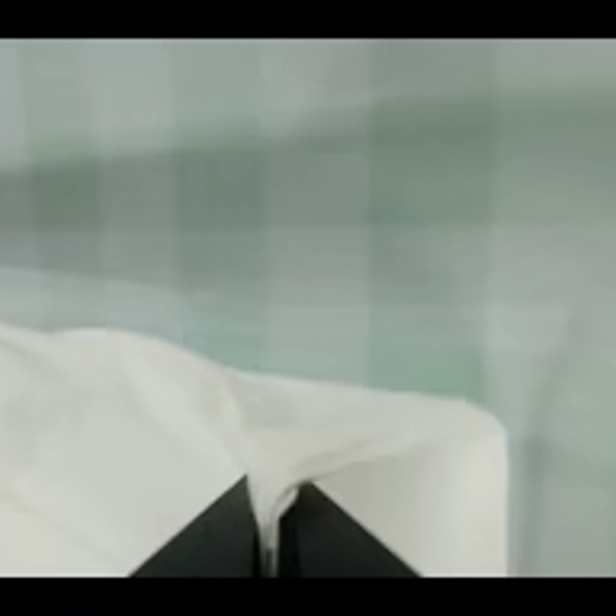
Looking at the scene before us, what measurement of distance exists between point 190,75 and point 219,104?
17mm

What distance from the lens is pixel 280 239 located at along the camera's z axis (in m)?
0.263

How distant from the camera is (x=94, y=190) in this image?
0.990 ft

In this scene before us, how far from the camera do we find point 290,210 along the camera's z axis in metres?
0.259

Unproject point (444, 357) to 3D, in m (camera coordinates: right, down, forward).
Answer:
(0.044, 0.016, 0.239)

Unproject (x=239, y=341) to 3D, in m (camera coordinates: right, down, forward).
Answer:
(-0.026, 0.013, 0.278)

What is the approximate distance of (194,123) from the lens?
273 mm

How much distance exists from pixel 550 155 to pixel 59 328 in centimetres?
21.6

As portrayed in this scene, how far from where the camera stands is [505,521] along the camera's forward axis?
0.778ft

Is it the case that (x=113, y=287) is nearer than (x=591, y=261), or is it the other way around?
(x=591, y=261)

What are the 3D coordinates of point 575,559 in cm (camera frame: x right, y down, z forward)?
(8.2, 7.7, 22.8)

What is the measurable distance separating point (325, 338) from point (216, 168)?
0.074 metres

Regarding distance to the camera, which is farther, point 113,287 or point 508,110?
point 113,287

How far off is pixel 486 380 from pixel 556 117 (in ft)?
0.261

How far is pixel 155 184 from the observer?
0.286 m

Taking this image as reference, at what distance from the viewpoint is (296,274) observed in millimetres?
262

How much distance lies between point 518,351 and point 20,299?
0.735 ft

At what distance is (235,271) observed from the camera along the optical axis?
27.4 centimetres

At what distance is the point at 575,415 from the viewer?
0.724 feet

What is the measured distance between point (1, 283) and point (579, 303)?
253 mm
